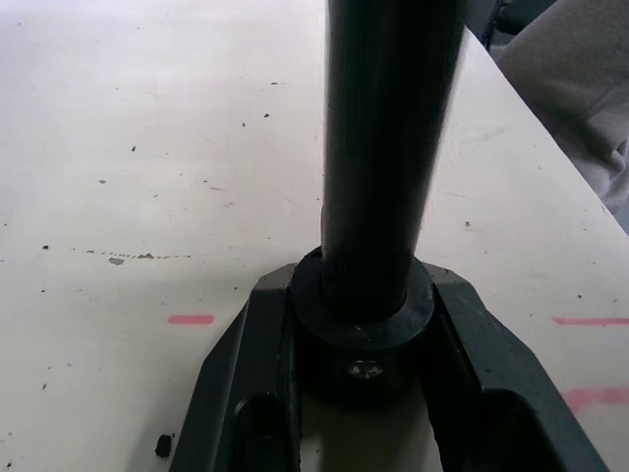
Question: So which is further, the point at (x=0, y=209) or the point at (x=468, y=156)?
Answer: The point at (x=468, y=156).

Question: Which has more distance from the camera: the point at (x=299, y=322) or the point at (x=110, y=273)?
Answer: The point at (x=110, y=273).

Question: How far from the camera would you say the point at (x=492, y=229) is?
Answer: 12.8 centimeters.

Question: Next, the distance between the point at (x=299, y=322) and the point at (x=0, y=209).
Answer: 11.7 centimeters.

